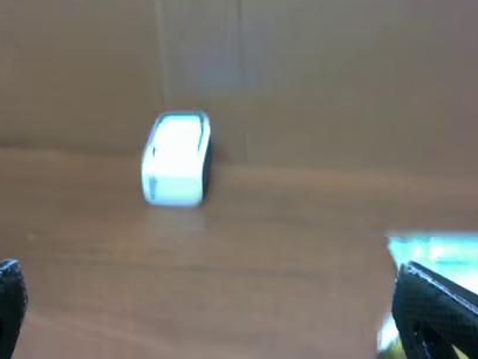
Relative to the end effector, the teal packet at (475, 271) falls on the right.
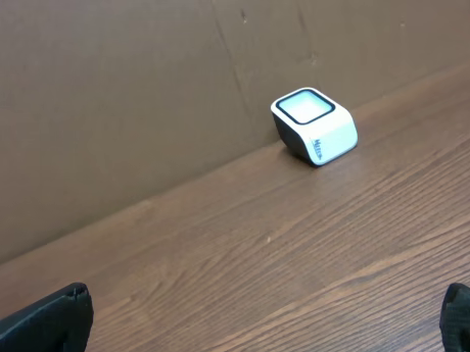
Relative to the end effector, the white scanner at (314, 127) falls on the right.
